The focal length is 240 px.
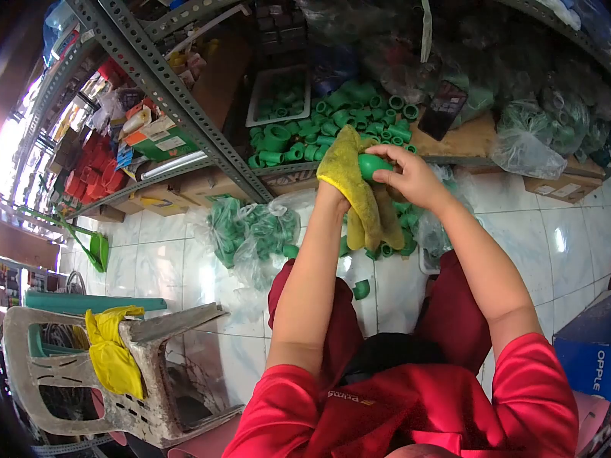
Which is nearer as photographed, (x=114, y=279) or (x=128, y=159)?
(x=128, y=159)

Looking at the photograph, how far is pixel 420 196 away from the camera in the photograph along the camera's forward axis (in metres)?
0.297

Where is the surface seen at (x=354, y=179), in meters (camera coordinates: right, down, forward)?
(0.070, -0.071, 0.327)

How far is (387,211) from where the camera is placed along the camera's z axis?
0.475 meters

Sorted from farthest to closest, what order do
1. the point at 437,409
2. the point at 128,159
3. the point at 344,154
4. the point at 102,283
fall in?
1. the point at 102,283
2. the point at 128,159
3. the point at 344,154
4. the point at 437,409

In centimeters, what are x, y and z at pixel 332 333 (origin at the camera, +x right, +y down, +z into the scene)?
(4.6, 18.8, 39.3)

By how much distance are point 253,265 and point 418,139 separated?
2.197 ft

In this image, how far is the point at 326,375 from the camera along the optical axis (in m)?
0.372

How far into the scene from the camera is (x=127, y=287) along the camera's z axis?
1031 millimetres

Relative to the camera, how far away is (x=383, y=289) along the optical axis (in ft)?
2.486

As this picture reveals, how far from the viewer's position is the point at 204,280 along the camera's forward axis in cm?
94.5

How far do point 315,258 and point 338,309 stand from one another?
0.144 m

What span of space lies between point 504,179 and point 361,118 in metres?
0.775

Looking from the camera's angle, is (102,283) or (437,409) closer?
(437,409)

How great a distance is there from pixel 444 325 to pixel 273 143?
1.945 ft

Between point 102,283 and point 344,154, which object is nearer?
point 344,154

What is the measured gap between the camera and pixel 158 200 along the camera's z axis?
0.865m

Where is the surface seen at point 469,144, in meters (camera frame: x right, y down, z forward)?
(0.477, -0.258, 0.539)

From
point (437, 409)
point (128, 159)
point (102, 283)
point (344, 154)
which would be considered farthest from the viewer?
point (102, 283)

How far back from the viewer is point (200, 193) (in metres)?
0.848

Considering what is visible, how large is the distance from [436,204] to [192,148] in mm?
632

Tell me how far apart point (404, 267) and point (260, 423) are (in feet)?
2.318

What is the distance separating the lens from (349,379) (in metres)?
0.346
